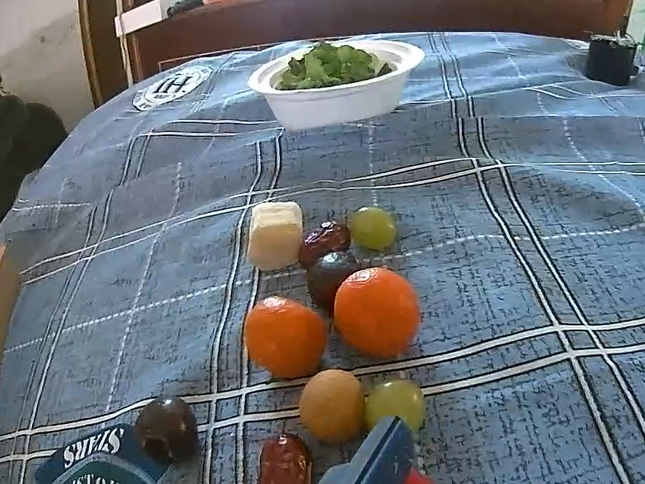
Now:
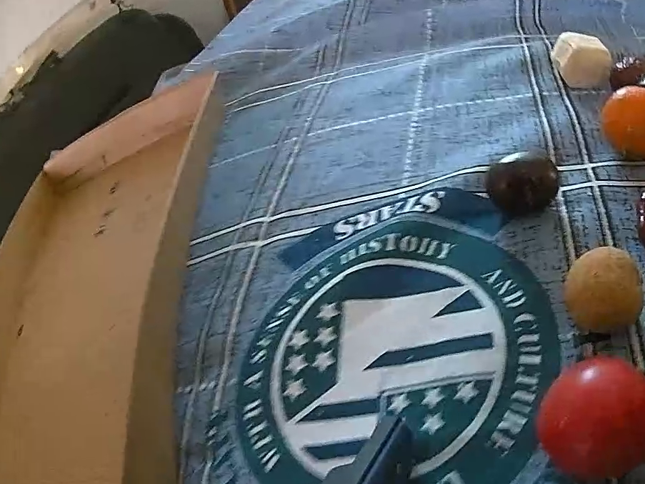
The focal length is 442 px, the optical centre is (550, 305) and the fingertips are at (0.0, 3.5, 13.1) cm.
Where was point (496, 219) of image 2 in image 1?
[158, 464]
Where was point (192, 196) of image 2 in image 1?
out of view
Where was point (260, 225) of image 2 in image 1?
[25, 438]
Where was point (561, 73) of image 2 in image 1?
[251, 256]
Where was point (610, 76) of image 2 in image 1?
[298, 254]
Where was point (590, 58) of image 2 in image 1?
[275, 236]
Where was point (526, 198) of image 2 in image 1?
[167, 453]
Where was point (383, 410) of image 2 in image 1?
out of view
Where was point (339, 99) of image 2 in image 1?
[87, 286]
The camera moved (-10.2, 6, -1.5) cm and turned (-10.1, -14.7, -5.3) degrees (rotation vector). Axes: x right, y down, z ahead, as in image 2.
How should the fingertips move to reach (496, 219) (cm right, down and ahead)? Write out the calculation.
Same point in image 1: (158, 464)
Lens distortion: too large to triangulate
Estimated depth ≈ 17.1 cm
Right of the camera = (x − centre x) × depth ÷ focal length = (496 − 550) × 17.1 ÷ 442 = -2.1 cm
Down from the camera = (y − centre y) × depth ÷ focal length = (219 − 305) × 17.1 ÷ 442 = -3.3 cm
From the fingertips = (right, down, depth) − fingertips = (-2.1, -3.3, 17.1) − (0.0, 3.5, 13.1) = (-2.1, -6.8, 4.0) cm
Between the fingers? no
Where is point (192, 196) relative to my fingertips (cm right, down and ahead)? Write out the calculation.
Same point in image 1: out of view, so can't triangulate
Estimated depth ≈ 17.3 cm
Right of the camera ≈ -19.1 cm
Down from the camera ≈ -5.8 cm
From the fingertips = (right, down, depth) − fingertips = (-19.1, -5.8, 17.3) − (0.0, 3.5, 13.1) = (-19.1, -9.3, 4.2) cm
Between the fingers? no
